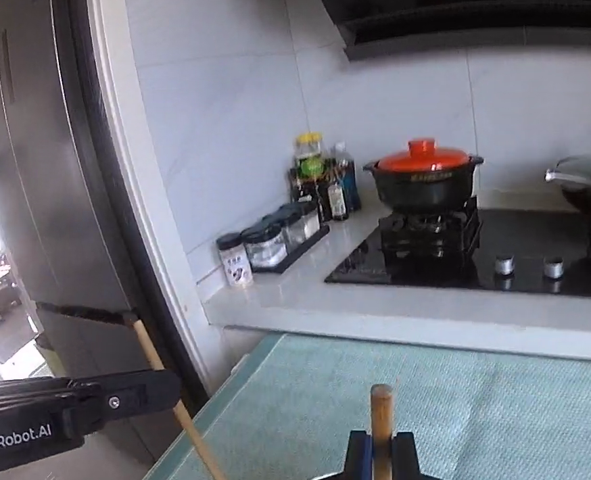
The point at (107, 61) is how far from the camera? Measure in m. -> Approximately 0.664 m.
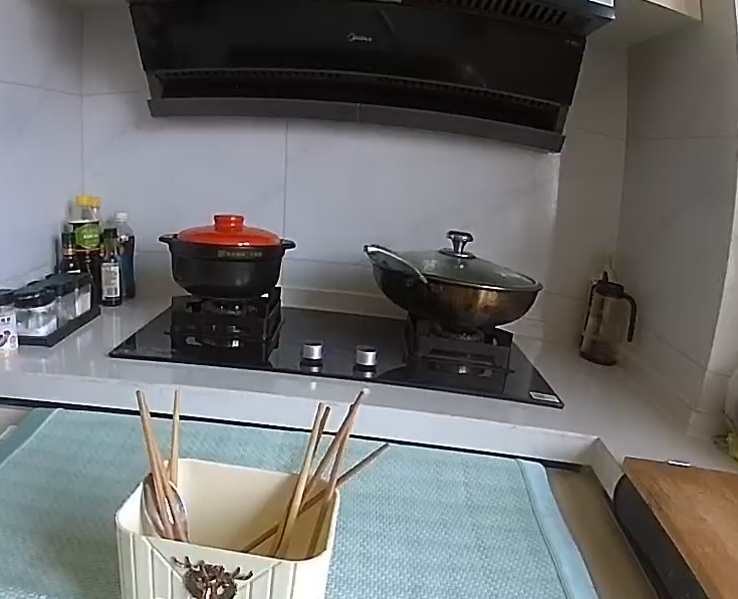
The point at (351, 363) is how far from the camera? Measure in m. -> Approximately 1.046 m.
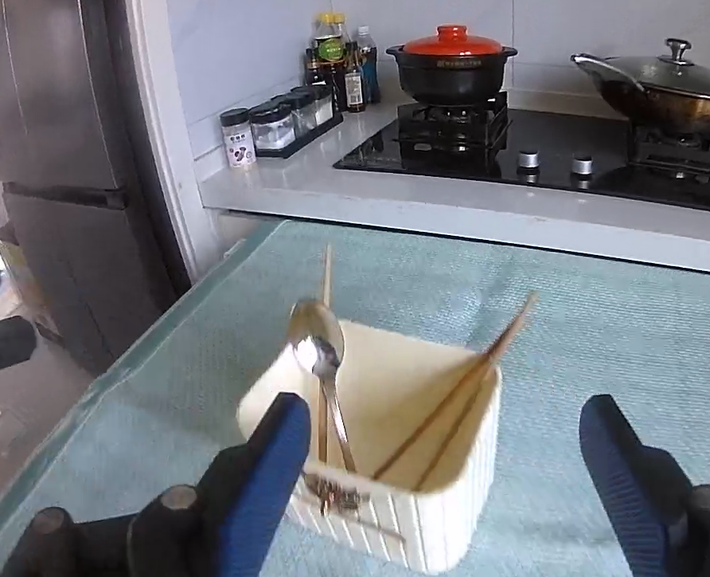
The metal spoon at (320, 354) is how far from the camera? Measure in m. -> Approximately 0.381 m.
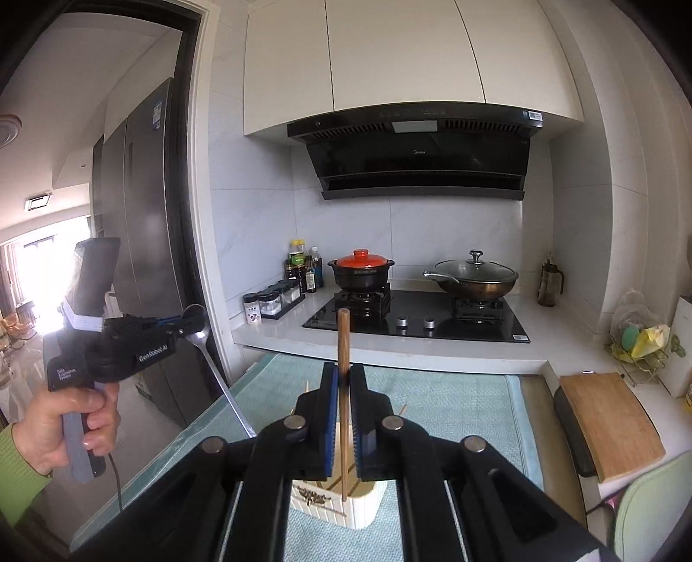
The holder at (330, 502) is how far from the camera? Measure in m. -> Approximately 0.283 m.
